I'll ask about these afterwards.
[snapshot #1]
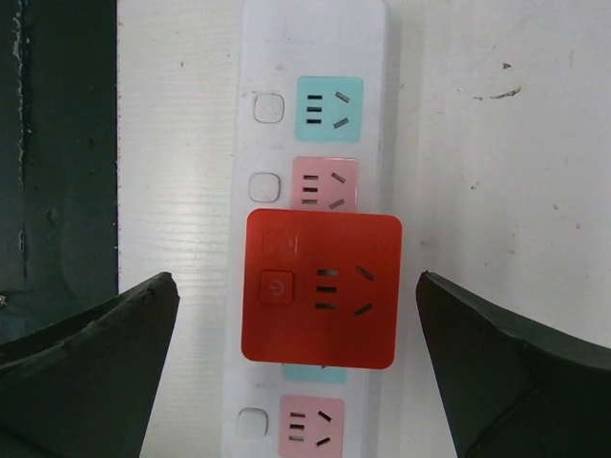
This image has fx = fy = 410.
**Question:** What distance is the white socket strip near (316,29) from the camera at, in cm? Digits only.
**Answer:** 20.8

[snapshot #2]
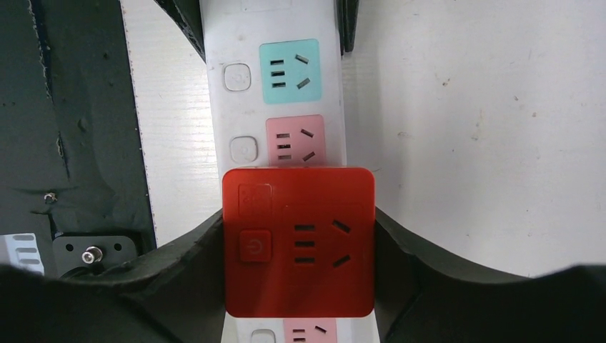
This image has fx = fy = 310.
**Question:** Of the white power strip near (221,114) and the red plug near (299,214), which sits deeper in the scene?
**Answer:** white power strip

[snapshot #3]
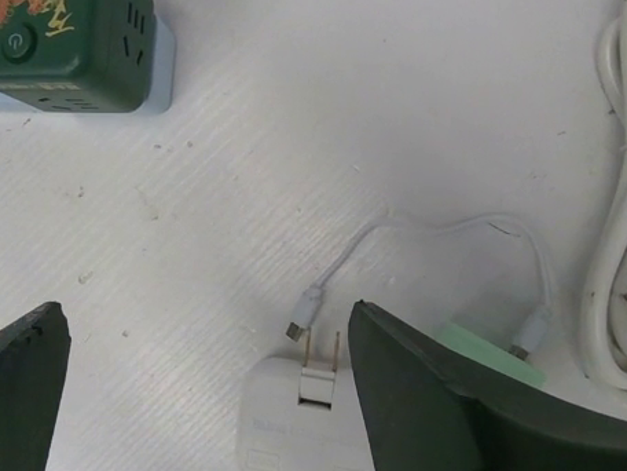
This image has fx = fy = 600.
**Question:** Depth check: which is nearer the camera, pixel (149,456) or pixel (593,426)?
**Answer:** pixel (593,426)

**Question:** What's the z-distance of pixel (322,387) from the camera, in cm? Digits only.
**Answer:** 25.5

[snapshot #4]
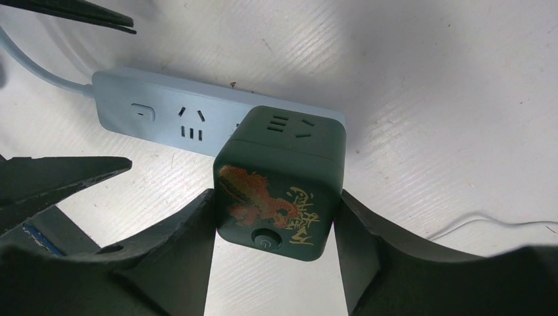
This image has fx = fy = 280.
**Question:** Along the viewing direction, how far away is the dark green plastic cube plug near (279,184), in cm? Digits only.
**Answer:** 11.3

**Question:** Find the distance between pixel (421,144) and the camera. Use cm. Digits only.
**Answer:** 19.1

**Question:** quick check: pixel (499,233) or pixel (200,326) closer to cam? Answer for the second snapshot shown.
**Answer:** pixel (200,326)

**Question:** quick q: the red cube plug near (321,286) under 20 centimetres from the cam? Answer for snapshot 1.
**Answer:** yes

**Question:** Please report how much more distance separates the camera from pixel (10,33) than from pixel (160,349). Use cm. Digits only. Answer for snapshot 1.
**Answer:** 11.9

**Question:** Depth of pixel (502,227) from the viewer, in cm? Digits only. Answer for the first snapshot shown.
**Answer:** 23.6

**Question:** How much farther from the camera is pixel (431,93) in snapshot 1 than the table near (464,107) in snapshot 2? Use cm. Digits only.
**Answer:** 3.3

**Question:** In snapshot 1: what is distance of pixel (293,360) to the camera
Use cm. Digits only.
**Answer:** 15.4

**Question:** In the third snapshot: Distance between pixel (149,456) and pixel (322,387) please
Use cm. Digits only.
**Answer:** 9.7

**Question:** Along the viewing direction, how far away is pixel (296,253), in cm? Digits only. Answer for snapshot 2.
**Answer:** 11.6

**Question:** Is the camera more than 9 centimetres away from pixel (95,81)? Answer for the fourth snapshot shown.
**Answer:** yes

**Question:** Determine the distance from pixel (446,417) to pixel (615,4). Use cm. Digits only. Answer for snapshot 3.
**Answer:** 23.4

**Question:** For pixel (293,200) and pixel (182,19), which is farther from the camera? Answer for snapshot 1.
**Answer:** pixel (182,19)

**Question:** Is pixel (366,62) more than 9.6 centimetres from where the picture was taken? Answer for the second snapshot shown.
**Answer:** yes

